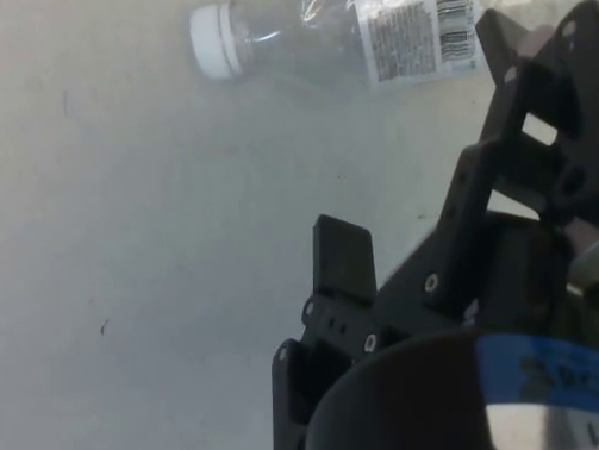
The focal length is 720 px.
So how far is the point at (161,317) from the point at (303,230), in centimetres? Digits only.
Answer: 12.1
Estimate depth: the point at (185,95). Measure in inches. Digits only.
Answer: 14.9
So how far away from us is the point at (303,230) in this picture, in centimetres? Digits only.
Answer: 43.7
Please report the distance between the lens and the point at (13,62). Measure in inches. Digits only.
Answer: 14.4
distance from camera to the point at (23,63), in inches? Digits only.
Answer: 14.5
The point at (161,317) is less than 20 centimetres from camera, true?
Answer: nope
